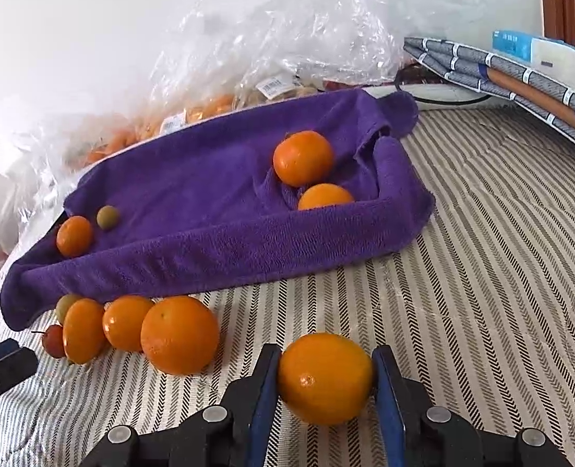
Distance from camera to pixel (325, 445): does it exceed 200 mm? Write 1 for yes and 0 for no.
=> 0
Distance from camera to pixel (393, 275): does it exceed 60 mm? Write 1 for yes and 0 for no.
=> 1
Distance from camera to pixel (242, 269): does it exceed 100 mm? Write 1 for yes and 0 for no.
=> 1
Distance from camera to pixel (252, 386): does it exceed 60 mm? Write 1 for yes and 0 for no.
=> 1
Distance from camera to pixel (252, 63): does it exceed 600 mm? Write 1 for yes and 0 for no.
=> 0
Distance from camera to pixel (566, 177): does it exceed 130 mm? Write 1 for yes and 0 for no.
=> 1
